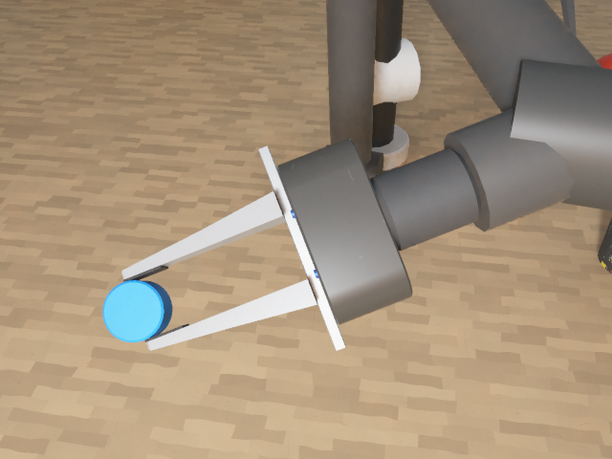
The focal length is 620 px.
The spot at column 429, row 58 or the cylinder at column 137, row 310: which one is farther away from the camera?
The spot at column 429, row 58.
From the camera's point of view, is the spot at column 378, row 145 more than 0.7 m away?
Yes.
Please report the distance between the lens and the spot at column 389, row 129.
Approximately 1.076 m.
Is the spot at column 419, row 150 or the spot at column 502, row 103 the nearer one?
The spot at column 502, row 103.
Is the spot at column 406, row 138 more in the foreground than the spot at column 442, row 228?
No.
